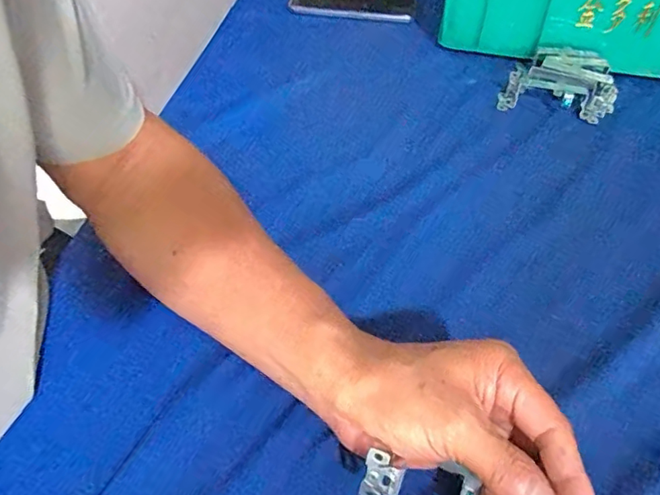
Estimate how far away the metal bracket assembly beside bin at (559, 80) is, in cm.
56.1
